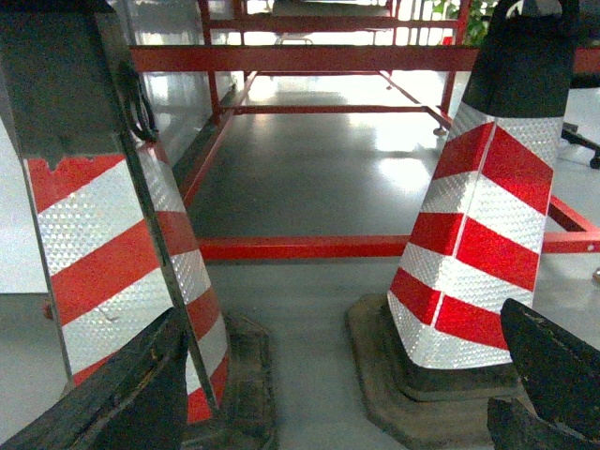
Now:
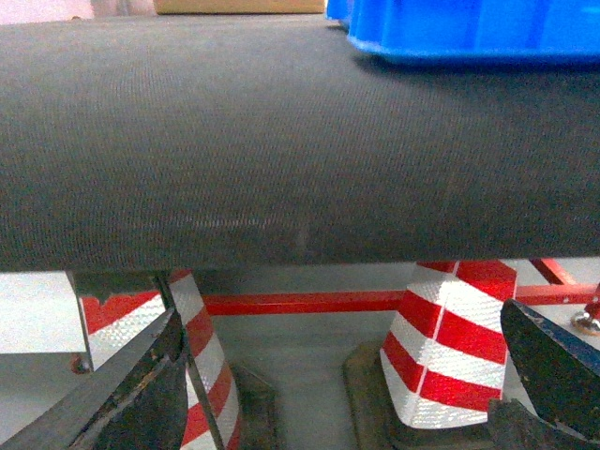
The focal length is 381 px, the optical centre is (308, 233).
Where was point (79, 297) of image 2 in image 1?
[24, 160]
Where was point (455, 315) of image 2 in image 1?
[479, 224]
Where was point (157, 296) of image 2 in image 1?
[123, 164]
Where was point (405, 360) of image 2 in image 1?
[418, 291]
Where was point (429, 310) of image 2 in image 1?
[448, 223]
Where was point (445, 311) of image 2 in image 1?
[468, 219]
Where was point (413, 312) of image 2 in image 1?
[428, 232]
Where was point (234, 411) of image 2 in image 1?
[222, 344]
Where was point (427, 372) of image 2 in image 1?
[445, 298]
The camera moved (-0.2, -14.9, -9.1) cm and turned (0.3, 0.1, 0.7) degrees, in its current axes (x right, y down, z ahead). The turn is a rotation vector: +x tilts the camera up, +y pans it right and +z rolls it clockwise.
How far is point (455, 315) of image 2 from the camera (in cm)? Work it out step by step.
Match in image 1: (479, 224)
Lens distortion: small
Without the rotation = (479, 224) rotated by (-0.3, -0.1, -0.7) degrees = (478, 224)
Parallax in y = 224 - 315 = -91 px
Pixels from centre = 224 - 233 = -9 px
Depth = (focal length · move down - pixels from centre · move ahead) / parallax = (381 · (-14.9) - (-9) · (-9.1)) / (-91) = (-5676.9 - 81.9) / (-91) = -5758.8 / (-91) = 63.3 cm
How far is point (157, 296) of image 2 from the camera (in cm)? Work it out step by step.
Match in image 1: (123, 164)
Lens distortion: small
Without the rotation = (123, 164) rotated by (-0.3, -0.1, -0.7) degrees = (122, 168)
Parallax in y = 168 - 296 = -128 px
Pixels from centre = 168 - 233 = -65 px
Depth = (focal length · move down - pixels from centre · move ahead) / parallax = (381 · (-14.9) - (-65) · (-9.1)) / (-128) = (-5676.9 - 591.5) / (-128) = -6268.4 / (-128) = 49.0 cm
